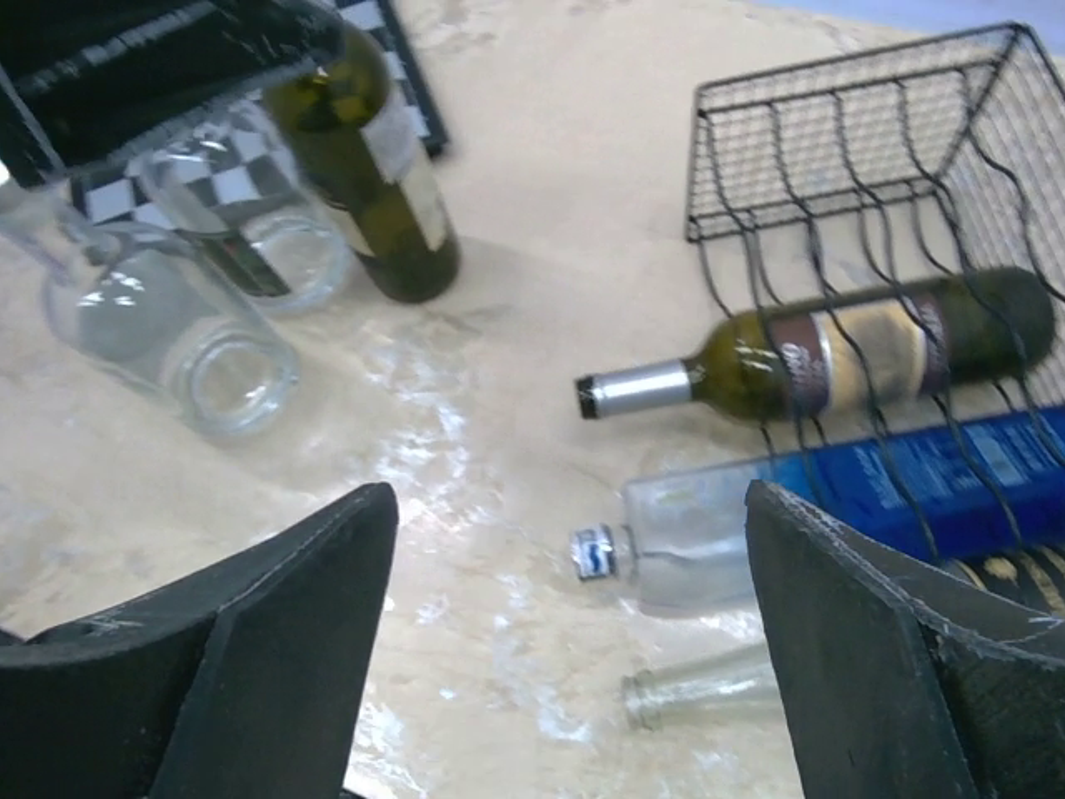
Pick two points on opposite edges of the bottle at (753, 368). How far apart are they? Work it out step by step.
Actual size ≈ 29.0 cm
Edges: (580, 400), (1054, 313)
Apparent size = √((1054 − 580)² + (400 − 313)²) = 482 px
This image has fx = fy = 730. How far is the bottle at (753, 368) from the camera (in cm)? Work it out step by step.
Depth = focal length × actual size ÷ apparent size = 730 × 29.0 ÷ 482 = 43.9 cm
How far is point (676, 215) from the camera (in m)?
0.57
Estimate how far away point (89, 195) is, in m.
0.61
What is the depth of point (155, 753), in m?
0.08
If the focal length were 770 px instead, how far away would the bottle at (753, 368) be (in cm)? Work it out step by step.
Depth = focal length × actual size ÷ apparent size = 770 × 29.0 ÷ 482 = 46.3 cm
